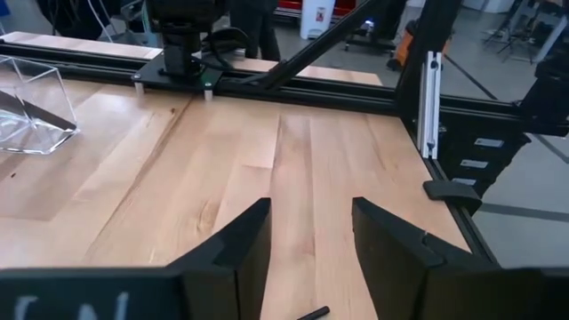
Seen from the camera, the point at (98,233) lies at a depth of 243 millimeters.
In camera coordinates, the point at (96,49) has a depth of 542 millimeters.
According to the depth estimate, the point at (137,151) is 333 millimeters from the camera.
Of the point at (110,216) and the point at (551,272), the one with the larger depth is the point at (110,216).
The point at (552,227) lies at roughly 1464 millimeters from the camera.
